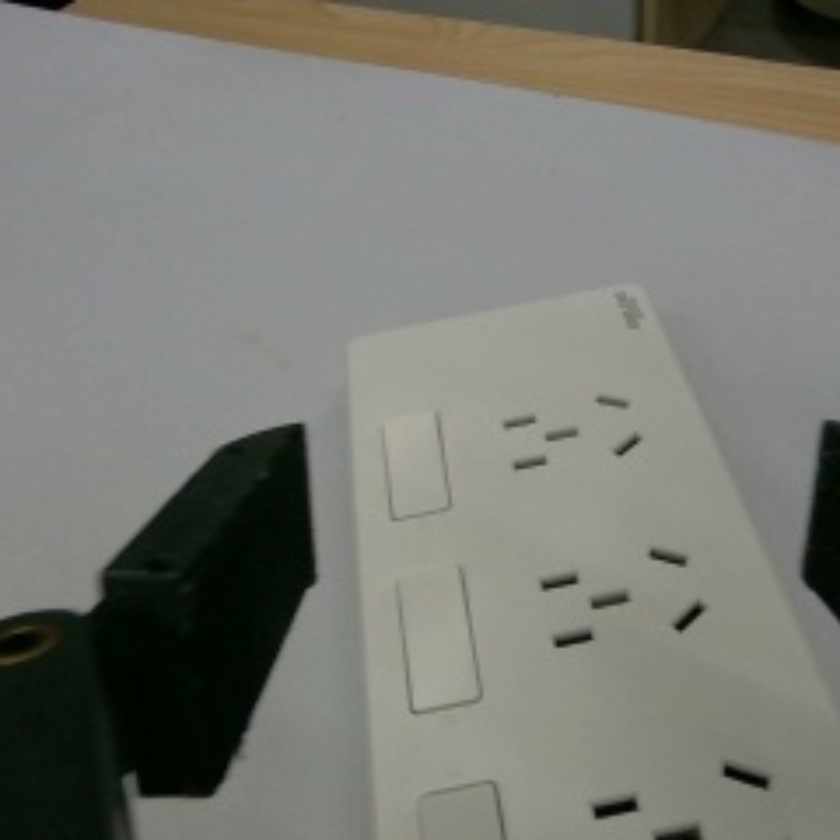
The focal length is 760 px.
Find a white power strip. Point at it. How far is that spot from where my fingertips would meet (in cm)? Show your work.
Where the fingertips would meet: pixel (555, 463), depth ≈ 11.2 cm
White power strip: pixel (603, 705), depth ≈ 14.0 cm
Ahead = object depth − fingertip depth = 14.0 − 11.2 = 2.8 cm
Right of the fingertips ≈ 1.1 cm
Down from the fingertips ≈ 4.6 cm
Total distance = √(ahead² + right² + down²) = √(2.8² + 1.1² + 4.6²) = 5.5 cm
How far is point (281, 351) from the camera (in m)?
0.247
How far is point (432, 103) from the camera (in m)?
0.338
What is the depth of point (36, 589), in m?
0.199
